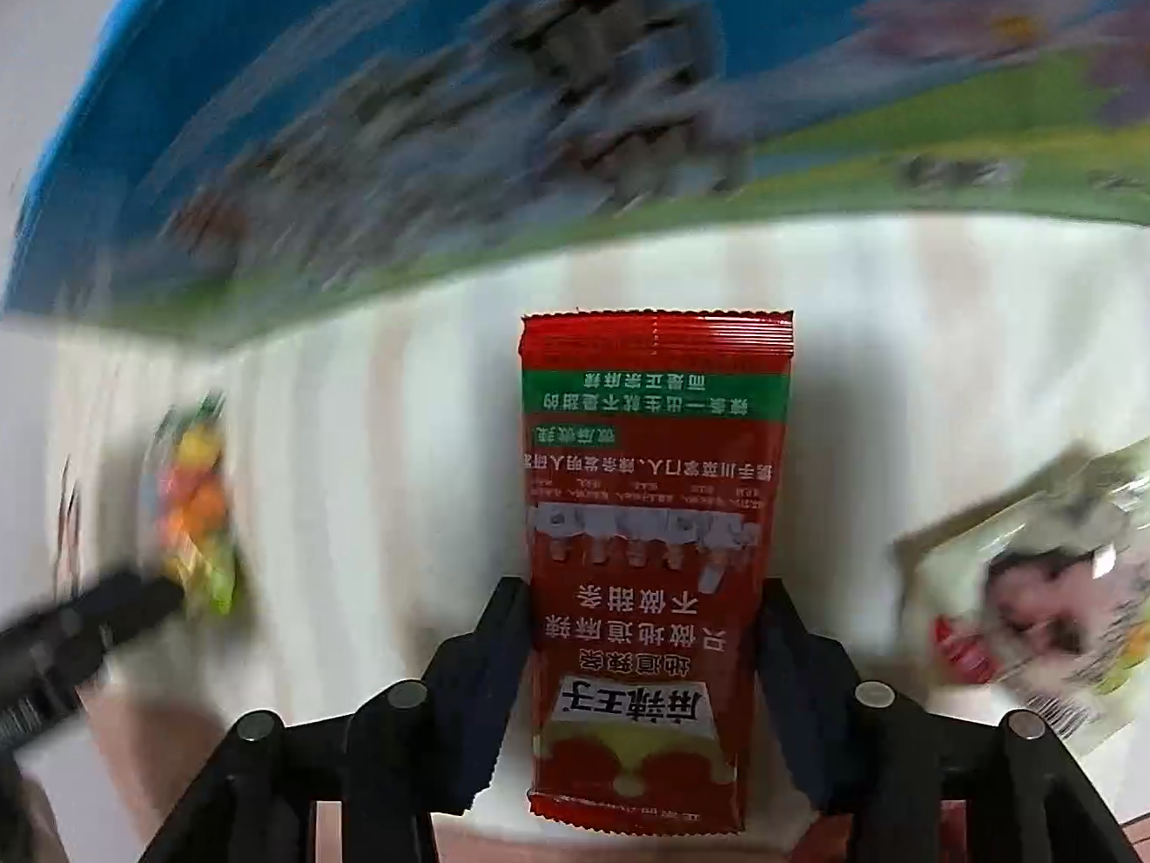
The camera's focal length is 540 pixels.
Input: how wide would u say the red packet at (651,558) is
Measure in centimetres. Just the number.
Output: 4.6
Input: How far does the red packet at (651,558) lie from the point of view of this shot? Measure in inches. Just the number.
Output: 4.0
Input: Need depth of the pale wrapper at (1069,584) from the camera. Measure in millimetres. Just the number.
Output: 89
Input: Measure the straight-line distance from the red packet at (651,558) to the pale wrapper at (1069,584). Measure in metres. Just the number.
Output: 0.093
